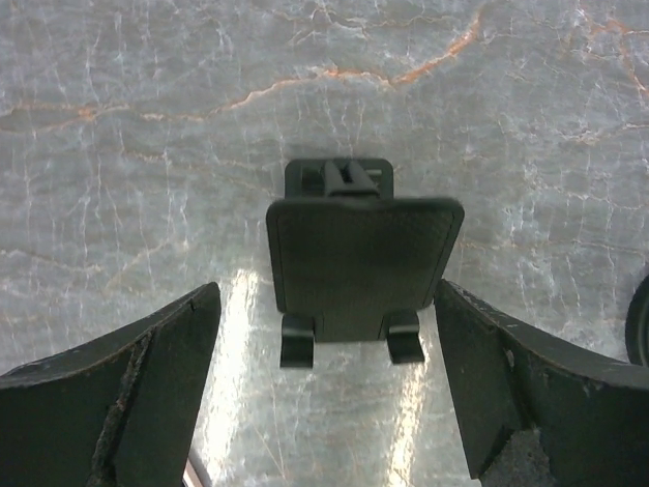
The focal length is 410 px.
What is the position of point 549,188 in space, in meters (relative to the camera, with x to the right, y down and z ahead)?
(0.154, -0.038, 0.273)

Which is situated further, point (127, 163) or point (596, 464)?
point (127, 163)

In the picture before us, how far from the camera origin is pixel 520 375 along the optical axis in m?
0.08

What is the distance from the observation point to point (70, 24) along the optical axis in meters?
0.26

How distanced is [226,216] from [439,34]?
0.616 ft

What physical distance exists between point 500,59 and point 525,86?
0.03 metres

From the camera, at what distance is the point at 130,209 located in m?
0.26

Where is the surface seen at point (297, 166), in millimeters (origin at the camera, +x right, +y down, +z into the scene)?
(-17, -50, 263)

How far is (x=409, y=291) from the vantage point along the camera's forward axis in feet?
0.56

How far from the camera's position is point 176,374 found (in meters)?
0.11

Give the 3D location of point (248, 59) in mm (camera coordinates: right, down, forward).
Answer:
(-50, -121, 267)

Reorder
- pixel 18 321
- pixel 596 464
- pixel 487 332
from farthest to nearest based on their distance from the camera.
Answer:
pixel 18 321, pixel 487 332, pixel 596 464

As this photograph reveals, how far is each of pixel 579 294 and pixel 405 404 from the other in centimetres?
14.1

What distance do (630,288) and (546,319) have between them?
0.213 ft

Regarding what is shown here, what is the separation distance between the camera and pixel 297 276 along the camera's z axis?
0.520 ft

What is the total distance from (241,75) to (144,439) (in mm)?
234

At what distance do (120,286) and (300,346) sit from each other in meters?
0.14

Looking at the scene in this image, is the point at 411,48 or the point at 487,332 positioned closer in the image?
the point at 487,332

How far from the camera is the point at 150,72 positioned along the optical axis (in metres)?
0.27

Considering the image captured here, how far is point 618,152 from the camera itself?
275 millimetres

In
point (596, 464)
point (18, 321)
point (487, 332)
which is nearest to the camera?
point (596, 464)

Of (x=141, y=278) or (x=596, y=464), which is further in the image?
(x=141, y=278)

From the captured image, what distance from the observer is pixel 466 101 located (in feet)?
0.89
